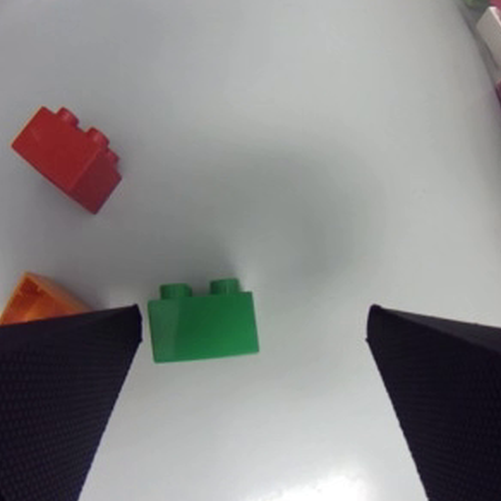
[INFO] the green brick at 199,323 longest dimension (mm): 31
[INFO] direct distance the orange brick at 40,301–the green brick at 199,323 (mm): 68
